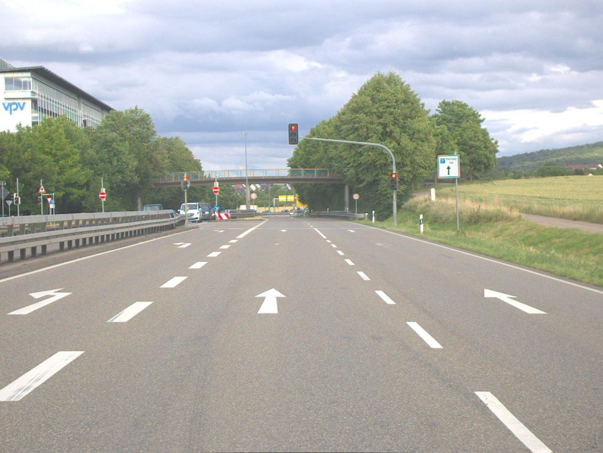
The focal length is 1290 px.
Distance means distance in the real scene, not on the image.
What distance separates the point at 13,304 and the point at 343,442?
11325 millimetres

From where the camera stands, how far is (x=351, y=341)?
1386cm

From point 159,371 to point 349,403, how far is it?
2408 millimetres

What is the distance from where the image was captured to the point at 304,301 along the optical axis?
19287 millimetres

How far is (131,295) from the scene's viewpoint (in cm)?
2032

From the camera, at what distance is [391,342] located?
45.1 feet

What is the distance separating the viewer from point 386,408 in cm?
943

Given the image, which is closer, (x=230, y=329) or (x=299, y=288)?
(x=230, y=329)

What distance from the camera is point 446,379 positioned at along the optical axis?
35.7 ft

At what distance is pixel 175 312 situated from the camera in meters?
17.3

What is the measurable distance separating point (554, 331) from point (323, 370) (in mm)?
4496

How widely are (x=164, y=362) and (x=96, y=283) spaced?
11.6m

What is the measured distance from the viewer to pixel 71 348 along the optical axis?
1315 centimetres

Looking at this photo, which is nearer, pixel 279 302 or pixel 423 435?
pixel 423 435

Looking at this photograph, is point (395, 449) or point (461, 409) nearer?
point (395, 449)

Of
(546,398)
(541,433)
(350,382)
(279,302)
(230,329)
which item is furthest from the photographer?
(279,302)

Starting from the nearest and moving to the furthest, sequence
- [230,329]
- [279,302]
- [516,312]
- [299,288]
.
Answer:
1. [230,329]
2. [516,312]
3. [279,302]
4. [299,288]

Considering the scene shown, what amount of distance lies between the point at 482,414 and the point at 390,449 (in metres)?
1.50

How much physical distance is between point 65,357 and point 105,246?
2539 cm

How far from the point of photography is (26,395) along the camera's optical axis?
994 centimetres

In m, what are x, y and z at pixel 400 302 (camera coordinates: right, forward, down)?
(1.46, 18.99, 1.11)

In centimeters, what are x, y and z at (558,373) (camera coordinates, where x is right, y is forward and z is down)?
(227, 1143, 129)

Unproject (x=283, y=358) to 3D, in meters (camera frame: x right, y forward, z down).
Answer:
(-0.17, 12.42, 1.26)
